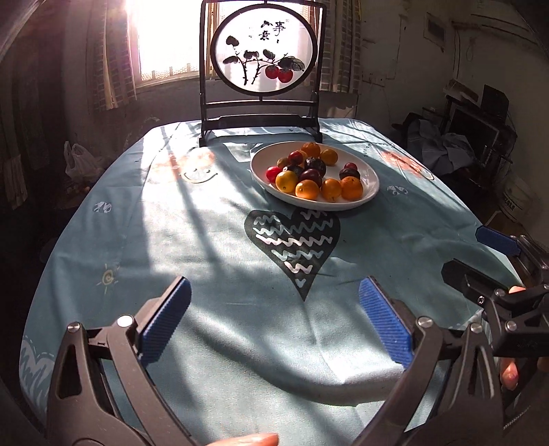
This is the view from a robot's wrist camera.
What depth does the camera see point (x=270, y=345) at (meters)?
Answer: About 0.19 m.
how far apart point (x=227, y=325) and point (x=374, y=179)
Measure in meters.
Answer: About 0.37 m.
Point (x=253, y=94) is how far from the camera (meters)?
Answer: About 0.55 m.
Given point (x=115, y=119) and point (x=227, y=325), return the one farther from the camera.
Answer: Point (x=115, y=119).
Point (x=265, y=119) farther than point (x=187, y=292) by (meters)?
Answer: About 0.50 m.
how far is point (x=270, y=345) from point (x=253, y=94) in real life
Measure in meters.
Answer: About 0.62 m.
